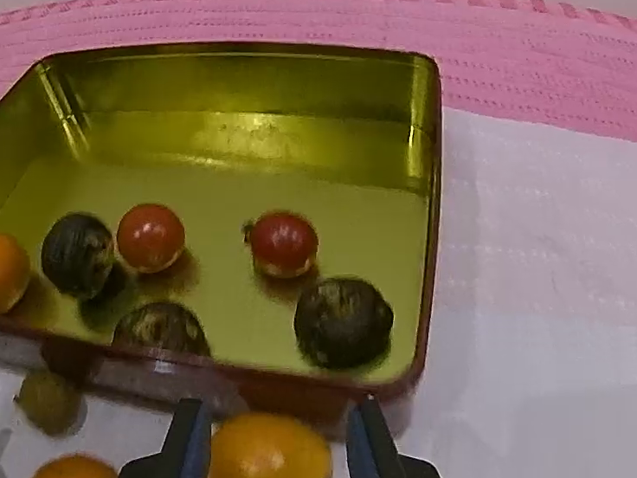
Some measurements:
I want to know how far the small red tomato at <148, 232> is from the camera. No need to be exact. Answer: Its depth is about 22 centimetres.
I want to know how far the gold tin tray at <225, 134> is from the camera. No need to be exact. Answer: Its depth is about 29 centimetres.
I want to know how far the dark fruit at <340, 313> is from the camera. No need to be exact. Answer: Its depth is about 19 centimetres.
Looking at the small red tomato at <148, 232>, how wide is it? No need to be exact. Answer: Probably around 3 centimetres.
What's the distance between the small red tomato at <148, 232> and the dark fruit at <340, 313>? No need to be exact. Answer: Somewhere around 9 centimetres.
